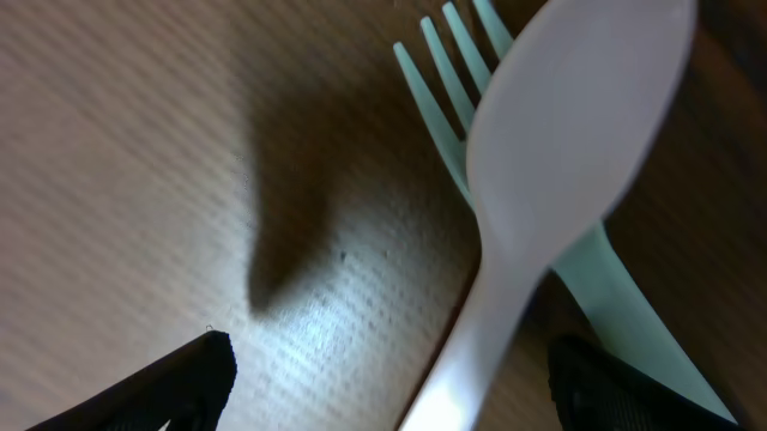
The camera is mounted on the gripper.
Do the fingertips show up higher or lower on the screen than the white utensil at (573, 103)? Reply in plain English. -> The fingertips are lower in the picture.
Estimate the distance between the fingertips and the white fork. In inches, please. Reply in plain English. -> Distance from the fingertips to the white fork: 2.6 inches.
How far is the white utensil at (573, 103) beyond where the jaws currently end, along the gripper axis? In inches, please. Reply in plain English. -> Projected onto the approach axis, the distance from the fingertips to the white utensil at (573, 103) comes to 0.4 inches.
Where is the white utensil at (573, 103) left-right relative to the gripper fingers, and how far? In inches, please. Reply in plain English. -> Laterally, the white utensil at (573, 103) lies away from the gripper tips by 1.5 inches to the right.
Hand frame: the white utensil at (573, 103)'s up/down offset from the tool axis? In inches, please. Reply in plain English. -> To line the gripper up with the white utensil at (573, 103) in its own frame, it must move 2.3 inches up.
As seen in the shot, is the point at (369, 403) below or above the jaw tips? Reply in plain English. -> The point at (369, 403) appears below the jaw tips in the shot.
